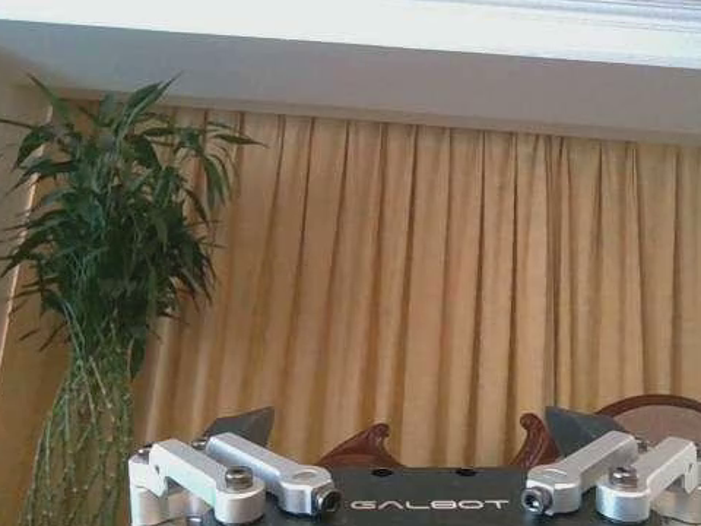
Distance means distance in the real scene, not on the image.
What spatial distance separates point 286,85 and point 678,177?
1978 millimetres

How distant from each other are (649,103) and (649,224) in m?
0.68

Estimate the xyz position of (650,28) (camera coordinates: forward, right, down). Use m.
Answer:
(2.092, 1.110, -0.868)

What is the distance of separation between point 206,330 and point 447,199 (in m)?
1.31

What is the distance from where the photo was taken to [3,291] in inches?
107.09

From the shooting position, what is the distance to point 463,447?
256.1cm

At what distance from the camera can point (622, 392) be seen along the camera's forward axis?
8.449ft

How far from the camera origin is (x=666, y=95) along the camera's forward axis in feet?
7.47

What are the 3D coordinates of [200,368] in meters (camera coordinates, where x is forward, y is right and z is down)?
(2.680, -0.688, 0.490)

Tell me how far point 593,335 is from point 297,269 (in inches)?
57.29

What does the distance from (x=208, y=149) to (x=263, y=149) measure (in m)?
0.28

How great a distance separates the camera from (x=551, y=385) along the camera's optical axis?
2.61m

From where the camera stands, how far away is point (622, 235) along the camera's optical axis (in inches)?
109.09

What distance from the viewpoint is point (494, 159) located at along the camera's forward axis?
2850mm

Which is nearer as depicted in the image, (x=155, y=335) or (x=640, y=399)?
(x=640, y=399)

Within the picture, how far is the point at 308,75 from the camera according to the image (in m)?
2.43

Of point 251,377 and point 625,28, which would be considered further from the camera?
point 251,377

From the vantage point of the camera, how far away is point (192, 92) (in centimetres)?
273.2

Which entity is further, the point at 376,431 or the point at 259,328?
the point at 259,328

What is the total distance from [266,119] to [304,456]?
64.73 inches

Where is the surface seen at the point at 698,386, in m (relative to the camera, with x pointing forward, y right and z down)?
(2.578, 1.631, 0.577)
